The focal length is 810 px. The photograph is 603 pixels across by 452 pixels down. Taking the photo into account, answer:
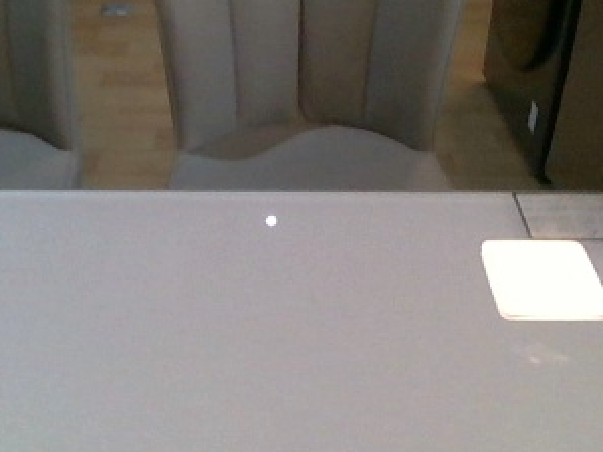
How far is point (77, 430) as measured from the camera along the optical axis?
537mm

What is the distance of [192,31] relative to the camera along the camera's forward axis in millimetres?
1194

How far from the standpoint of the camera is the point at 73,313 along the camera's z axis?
0.635 metres

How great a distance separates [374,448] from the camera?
53.7 centimetres

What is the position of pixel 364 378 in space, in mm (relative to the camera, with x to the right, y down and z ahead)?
(44, 110, 590)

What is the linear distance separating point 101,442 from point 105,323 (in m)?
0.119

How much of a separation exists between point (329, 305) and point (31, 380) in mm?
237

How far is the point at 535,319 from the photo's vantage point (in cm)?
65.0

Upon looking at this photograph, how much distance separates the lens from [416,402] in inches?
22.54

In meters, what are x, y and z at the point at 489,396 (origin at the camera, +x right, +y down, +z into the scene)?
(0.131, 0.120, 0.582)

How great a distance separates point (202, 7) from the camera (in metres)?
1.186

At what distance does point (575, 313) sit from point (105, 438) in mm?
376

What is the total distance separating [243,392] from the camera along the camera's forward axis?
22.58 inches

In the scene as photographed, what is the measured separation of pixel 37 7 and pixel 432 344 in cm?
86.8

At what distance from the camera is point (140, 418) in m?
0.549

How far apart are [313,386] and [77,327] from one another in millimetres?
191

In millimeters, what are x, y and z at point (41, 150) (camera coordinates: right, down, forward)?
(-443, -129, 1337)
